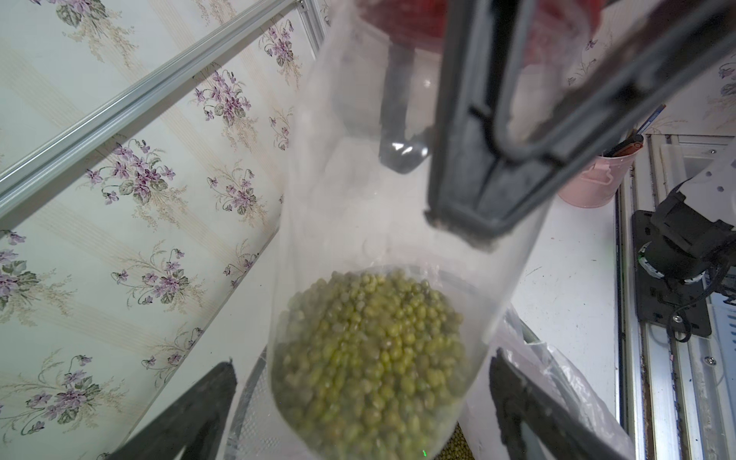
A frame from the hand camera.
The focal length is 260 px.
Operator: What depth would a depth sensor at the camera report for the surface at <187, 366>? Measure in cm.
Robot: 53.5
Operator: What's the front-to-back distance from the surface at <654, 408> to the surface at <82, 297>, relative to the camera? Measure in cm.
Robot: 10.3
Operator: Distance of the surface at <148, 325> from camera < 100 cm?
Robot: yep
